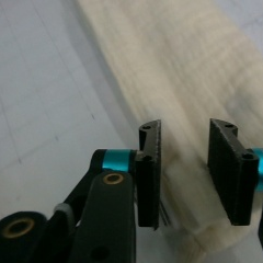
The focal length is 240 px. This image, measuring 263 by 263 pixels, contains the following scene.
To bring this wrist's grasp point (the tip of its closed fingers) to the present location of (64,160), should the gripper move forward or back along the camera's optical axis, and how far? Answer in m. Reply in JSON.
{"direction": "forward", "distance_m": 0.024}

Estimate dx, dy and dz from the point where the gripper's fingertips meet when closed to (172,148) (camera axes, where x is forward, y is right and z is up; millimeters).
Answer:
(-9, -5, -1)

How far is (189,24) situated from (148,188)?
125mm

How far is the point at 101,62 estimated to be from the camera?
0.520 ft

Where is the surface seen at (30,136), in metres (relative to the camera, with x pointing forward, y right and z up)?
(0.147, -0.059, -0.003)

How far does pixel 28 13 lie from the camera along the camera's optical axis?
0.656 feet

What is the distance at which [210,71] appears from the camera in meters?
0.134

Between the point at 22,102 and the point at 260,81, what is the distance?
14.4cm

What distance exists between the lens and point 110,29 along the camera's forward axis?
169mm

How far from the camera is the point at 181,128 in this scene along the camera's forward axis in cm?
10.8

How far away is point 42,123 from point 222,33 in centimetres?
12.4

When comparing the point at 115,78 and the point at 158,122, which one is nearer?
the point at 158,122

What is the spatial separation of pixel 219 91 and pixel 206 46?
0.034 m

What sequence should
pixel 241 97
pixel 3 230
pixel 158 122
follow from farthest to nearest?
pixel 241 97 → pixel 158 122 → pixel 3 230

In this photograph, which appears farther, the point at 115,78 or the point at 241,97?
the point at 115,78

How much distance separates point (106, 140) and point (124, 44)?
0.069 meters

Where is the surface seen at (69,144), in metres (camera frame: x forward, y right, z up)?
(0.138, -0.034, -0.007)

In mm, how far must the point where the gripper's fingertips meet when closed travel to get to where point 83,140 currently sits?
55

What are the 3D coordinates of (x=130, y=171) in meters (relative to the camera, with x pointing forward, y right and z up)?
(0.076, 0.000, -0.013)

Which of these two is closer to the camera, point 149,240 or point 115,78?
point 149,240

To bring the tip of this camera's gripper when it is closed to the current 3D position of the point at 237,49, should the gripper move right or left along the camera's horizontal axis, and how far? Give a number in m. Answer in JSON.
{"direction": "right", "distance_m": 0.041}

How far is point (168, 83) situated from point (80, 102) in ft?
0.177

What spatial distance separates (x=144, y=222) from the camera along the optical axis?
74mm

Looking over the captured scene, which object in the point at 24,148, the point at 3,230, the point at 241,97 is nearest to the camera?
the point at 3,230

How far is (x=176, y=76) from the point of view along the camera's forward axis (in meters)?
0.139

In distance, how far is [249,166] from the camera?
65mm

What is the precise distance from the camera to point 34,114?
0.504ft
